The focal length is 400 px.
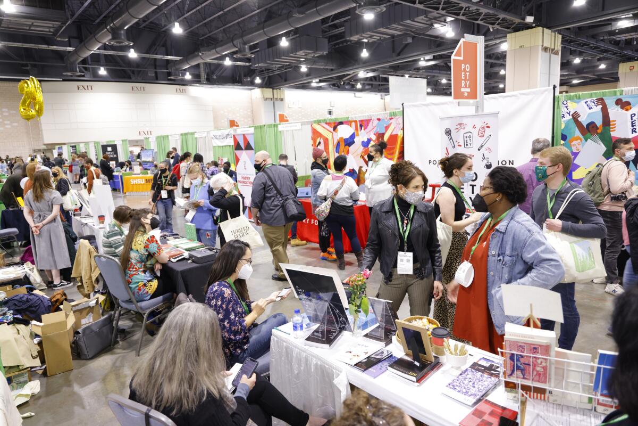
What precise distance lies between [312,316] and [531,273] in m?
1.07

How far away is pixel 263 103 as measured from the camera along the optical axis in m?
18.1

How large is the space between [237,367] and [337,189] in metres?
3.07

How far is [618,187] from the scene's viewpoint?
12.0 ft

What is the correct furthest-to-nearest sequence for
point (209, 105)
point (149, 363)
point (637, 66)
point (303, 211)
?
point (209, 105) → point (637, 66) → point (303, 211) → point (149, 363)

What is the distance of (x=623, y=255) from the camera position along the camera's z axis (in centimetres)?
429

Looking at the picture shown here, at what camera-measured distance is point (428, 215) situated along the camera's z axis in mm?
2387

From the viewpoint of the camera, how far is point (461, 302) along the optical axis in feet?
6.64

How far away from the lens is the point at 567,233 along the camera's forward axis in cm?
216

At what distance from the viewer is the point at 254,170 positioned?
7359 mm

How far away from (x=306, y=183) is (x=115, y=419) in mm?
6252

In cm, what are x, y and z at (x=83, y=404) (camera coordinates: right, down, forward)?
(-160, 130, 273)

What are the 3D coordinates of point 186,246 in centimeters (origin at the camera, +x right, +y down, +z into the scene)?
(-133, 34, 404)

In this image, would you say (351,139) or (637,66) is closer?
(351,139)

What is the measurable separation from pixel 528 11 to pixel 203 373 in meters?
9.56

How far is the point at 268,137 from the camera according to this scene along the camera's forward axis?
8.19 meters

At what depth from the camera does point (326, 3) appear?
793cm

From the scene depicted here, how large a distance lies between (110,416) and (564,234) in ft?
9.67

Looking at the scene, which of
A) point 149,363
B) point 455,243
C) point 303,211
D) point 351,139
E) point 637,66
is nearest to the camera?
point 149,363

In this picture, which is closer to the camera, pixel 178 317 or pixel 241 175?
pixel 178 317

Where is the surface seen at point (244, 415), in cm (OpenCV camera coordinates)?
(-29, 79, 158)

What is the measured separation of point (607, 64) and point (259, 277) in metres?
17.0

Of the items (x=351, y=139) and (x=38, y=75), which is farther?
(x=38, y=75)
